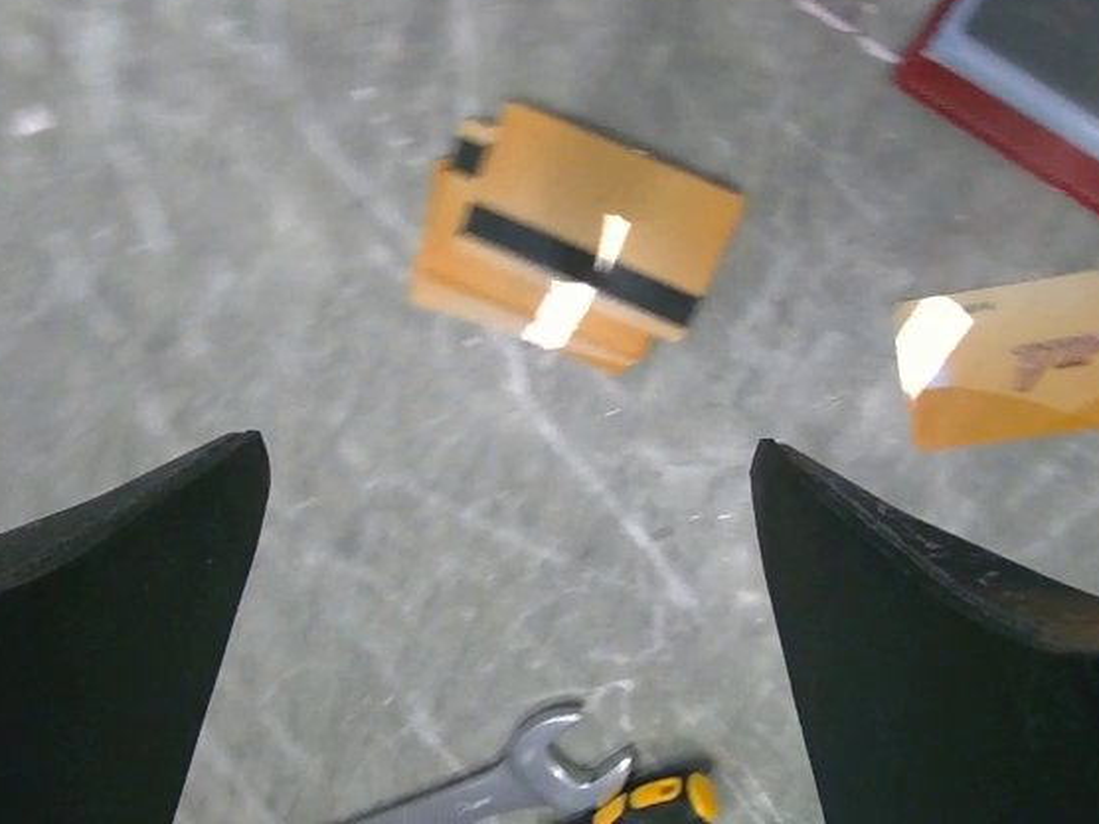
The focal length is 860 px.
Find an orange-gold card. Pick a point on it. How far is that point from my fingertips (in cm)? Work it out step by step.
Where the fingertips would meet: pixel (506, 455), depth ≈ 14.9 cm
Orange-gold card: pixel (1040, 358), depth ≈ 27.9 cm
Forward = object depth − fingertip depth = 27.9 − 14.9 = 13.0 cm
Right of the fingertips ≈ 17.0 cm
Down from the fingertips ≈ -1.6 cm
Straight-line distance = √(forward² + right² + down²) = √(13.0² + 17.0² + (-1.6)²) = 21.5 cm
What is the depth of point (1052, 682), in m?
0.063
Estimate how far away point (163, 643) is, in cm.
11.0
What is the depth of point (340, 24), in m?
0.293
